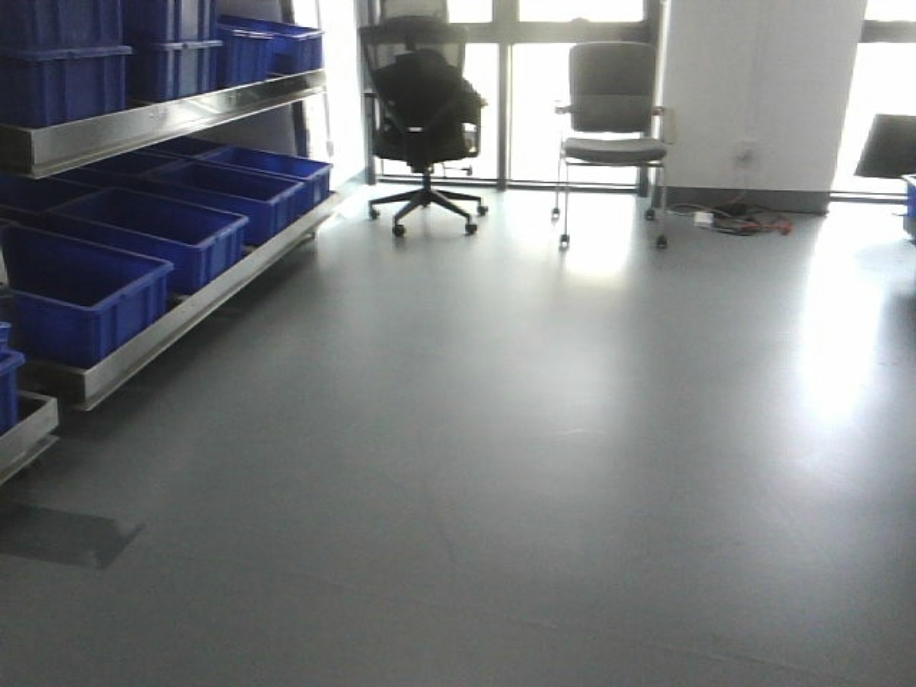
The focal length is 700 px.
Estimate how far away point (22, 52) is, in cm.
144.2
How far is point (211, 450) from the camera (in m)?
1.742
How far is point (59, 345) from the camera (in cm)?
168.4
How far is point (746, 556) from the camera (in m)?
1.372
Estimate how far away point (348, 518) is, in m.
1.484
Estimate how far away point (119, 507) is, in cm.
155.3
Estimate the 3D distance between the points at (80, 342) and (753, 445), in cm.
165.3
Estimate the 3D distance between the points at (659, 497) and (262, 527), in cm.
85.5
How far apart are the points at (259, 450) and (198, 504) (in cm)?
20.4
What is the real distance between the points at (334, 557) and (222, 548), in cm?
22.6
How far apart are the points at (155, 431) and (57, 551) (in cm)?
46.7
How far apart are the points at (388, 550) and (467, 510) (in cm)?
19.9
